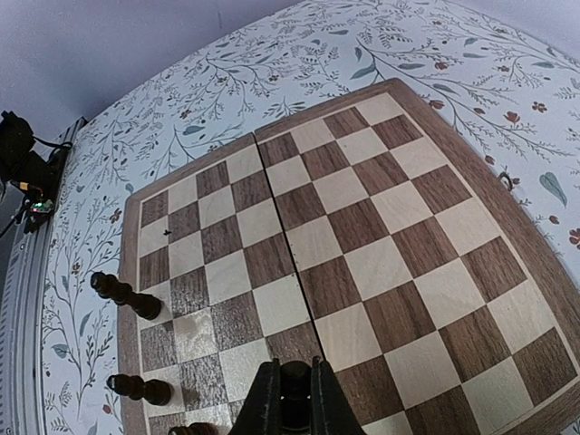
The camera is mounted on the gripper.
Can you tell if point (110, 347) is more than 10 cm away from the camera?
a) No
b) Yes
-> b
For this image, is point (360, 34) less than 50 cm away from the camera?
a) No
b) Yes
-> b
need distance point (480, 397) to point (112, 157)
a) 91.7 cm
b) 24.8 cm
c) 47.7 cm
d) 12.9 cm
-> c
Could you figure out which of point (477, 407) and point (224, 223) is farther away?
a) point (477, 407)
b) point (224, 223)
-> b
